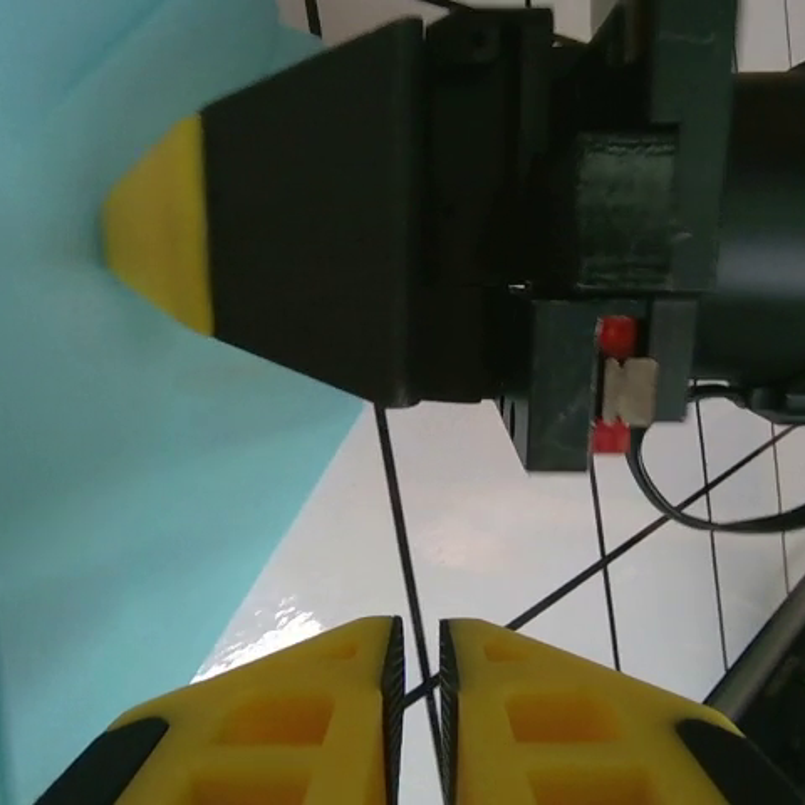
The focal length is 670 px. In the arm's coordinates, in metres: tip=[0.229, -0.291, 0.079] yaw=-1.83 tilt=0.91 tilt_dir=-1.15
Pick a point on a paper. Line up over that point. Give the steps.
Paper: pixel (79, 503)
Spot straight below the gripper: (190, 577)
Error right in the image: about -0.023 m
Error up in the image: about 0.018 m
Image right, in the arm's axes = (cos(yaw), sin(yaw)) = (cos(-1.83), sin(-1.83)) = (-0.256, -0.967)
Image up, in the arm's axes = (-sin(yaw), cos(yaw)) = (0.967, -0.256)
Move = error right * image right + error up * image up = -0.023 * (-0.256, -0.967) + 0.018 * (0.967, -0.256) = (0.023, 0.018) m
Target = tip + move = (0.229, -0.291) + (0.023, 0.018) = (0.252, -0.273) m
Length of the move = sqrt(0.023^2 + 0.018^2) = 0.029 m
Lined up before moving (within 0.02 m)? 0.029 >= 0.02, so no
